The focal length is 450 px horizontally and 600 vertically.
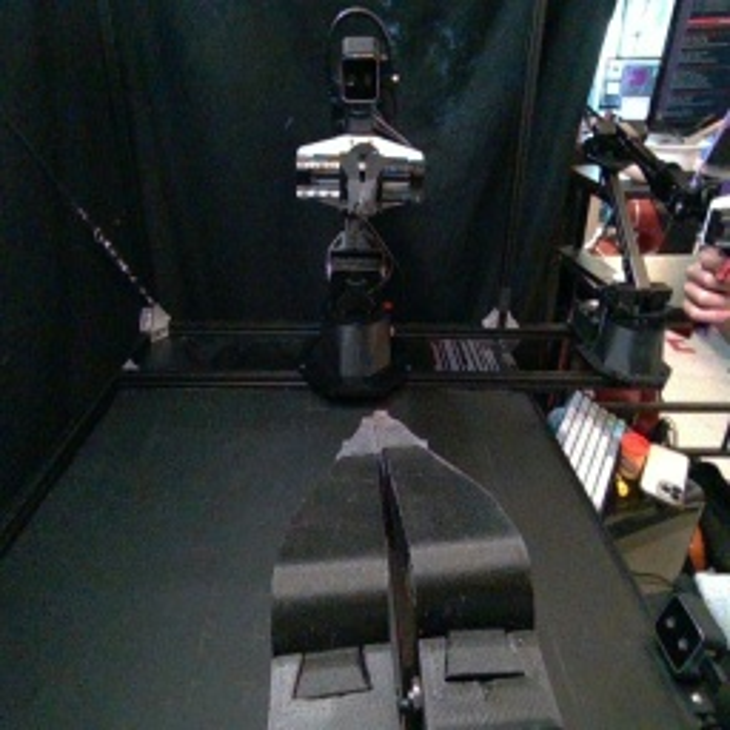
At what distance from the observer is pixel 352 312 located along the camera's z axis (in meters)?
0.862
